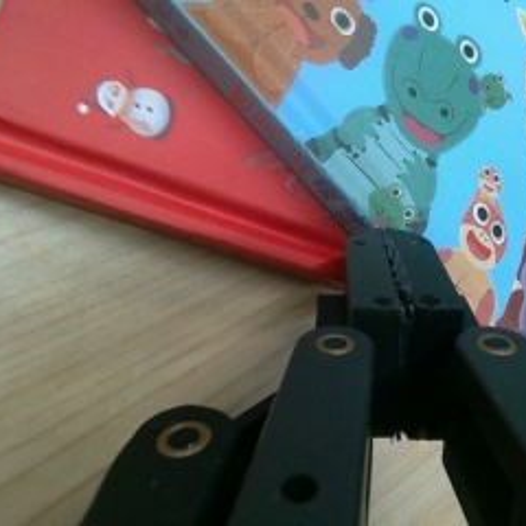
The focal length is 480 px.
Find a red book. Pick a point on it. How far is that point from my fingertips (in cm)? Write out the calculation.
Where the fingertips would meet: at (380, 290), depth: about 11.2 cm
Red book: at (90, 121), depth: about 8.7 cm
Ahead = object depth - fingertip depth = 8.7 - 11.2 = -2.5 cm
Right of the fingertips: about -5.6 cm
Down from the fingertips: about -3.2 cm
Distance = sqrt(ahead^2 + right^2 + down^2) = sqrt((-2.5)^2 + (-5.6)^2 + (-3.2)^2) = 6.9 cm
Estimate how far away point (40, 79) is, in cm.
8.3
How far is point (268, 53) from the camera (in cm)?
9.9
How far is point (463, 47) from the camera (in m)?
0.115
